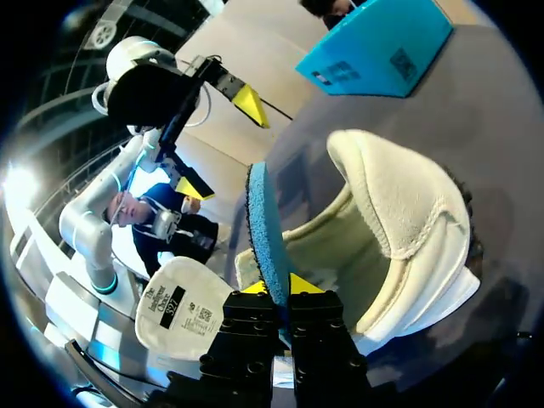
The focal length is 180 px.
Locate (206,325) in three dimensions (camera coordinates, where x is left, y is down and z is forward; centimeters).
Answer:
(6.2, 9.4, 11.1)

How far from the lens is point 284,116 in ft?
4.641

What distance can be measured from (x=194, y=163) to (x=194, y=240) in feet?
3.719

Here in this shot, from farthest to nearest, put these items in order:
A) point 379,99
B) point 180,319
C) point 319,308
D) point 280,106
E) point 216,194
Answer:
point 216,194, point 280,106, point 379,99, point 180,319, point 319,308

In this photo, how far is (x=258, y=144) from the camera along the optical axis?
1.710 meters

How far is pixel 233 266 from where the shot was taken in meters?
0.500

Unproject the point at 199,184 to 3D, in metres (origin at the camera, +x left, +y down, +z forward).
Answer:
(0.085, -0.025, 0.165)

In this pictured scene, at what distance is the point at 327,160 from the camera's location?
31.3 centimetres

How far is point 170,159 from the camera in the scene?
0.159 metres

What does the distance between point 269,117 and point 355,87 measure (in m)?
1.307

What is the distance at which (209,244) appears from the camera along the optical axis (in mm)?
1099

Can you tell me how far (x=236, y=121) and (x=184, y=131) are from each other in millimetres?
644

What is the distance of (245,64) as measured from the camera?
1111 millimetres

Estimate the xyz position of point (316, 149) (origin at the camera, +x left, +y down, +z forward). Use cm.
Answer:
(-7.2, -13.2, 37.6)

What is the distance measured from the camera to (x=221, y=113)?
1.427 m

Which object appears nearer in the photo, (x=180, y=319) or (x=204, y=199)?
(x=180, y=319)

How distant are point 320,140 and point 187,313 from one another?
0.392 metres

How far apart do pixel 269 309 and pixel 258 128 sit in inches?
66.87

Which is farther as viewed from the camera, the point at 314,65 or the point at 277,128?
the point at 277,128

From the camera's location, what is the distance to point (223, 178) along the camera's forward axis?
1952 mm

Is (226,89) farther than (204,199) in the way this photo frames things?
No

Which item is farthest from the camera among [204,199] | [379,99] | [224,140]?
[224,140]

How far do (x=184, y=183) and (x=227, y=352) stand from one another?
155mm
